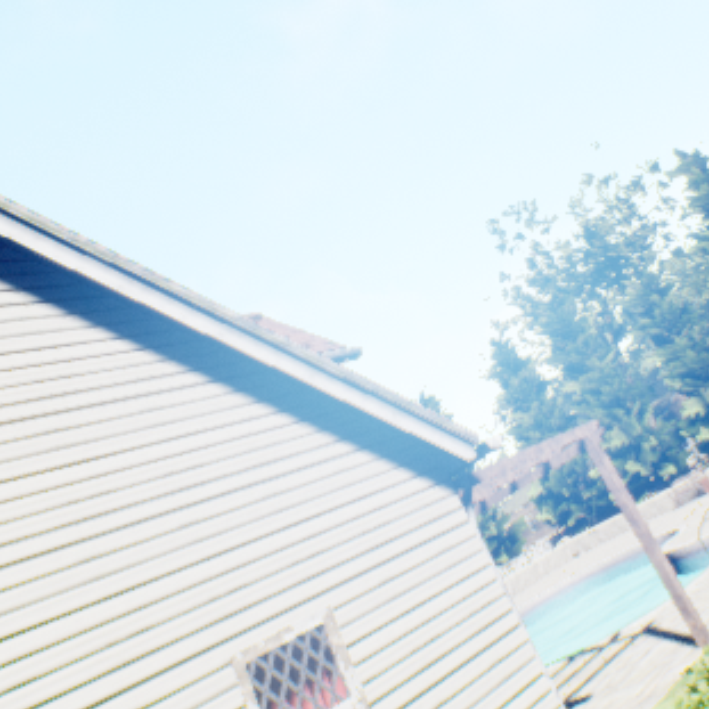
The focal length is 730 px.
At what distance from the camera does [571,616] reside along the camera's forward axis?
2828 centimetres

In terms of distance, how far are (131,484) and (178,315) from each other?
1.60 metres

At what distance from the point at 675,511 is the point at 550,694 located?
84.8 feet

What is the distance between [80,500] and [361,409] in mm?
2804

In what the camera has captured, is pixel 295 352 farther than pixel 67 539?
Yes

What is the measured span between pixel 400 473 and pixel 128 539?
297cm

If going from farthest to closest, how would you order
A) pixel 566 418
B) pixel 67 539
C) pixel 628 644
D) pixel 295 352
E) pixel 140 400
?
pixel 566 418, pixel 628 644, pixel 295 352, pixel 140 400, pixel 67 539

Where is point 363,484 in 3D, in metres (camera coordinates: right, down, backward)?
(0.15, 1.30, -8.08)

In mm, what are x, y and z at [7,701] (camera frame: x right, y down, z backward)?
(-2297, 2274, -5730)

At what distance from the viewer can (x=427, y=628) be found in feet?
25.1

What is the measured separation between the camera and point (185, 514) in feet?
22.8

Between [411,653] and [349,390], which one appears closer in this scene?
[411,653]

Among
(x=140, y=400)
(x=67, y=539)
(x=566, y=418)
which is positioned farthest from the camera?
(x=566, y=418)

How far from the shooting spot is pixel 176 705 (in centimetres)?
624

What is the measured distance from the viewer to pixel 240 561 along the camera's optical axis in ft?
23.0

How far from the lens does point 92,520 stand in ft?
21.5

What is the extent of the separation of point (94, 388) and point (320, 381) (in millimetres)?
2156

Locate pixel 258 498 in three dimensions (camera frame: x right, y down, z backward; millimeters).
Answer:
(-852, 1288, -7391)

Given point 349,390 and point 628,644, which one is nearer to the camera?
point 349,390

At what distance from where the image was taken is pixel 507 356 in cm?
4209

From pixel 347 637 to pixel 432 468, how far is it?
216 centimetres

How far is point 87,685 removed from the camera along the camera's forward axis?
19.7 ft

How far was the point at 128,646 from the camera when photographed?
6255mm
